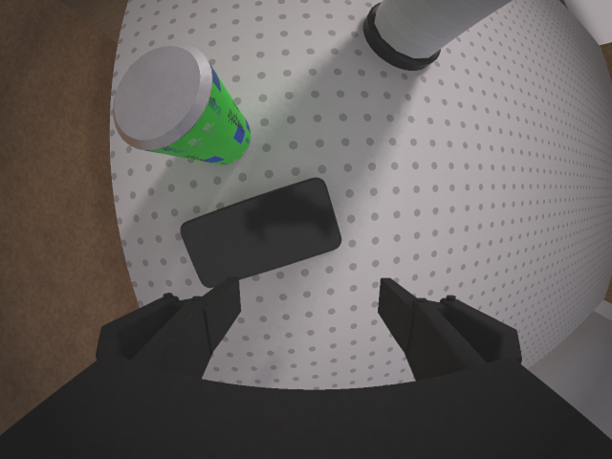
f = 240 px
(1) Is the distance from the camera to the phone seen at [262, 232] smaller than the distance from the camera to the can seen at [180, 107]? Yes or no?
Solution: No.
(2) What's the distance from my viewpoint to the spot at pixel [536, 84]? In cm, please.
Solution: 21.7 cm.
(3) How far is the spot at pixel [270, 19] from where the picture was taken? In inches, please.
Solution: 7.2 in.
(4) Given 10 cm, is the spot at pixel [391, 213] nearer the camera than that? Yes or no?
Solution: No.
